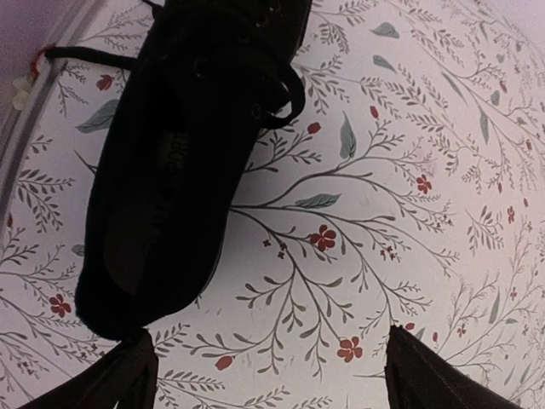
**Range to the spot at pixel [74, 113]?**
Close to 146mm.

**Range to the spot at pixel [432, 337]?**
Close to 180mm.

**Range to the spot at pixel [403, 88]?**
Close to 200mm.

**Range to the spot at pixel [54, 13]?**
Close to 148mm.

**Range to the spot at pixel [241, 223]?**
Close to 161mm.

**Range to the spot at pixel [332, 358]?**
Close to 162mm.

